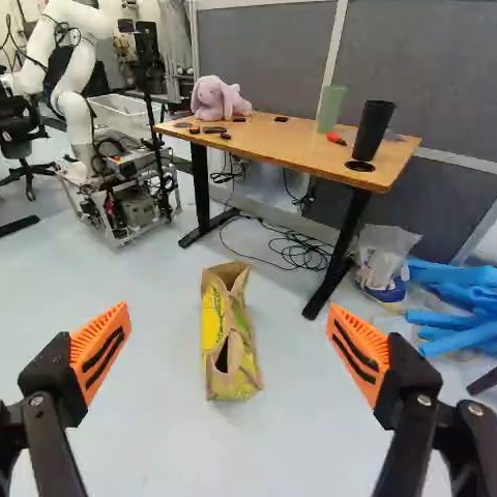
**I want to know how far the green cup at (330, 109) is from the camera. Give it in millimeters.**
approx. 1011 mm

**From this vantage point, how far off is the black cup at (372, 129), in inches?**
approx. 30.0 in

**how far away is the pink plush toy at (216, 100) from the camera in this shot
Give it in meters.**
approx. 1.184 m

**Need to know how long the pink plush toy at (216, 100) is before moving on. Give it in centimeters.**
approx. 26.2 cm

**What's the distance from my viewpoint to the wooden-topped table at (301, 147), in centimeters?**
approx. 93.5 cm

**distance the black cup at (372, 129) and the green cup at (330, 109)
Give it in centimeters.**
approx. 32.9 cm

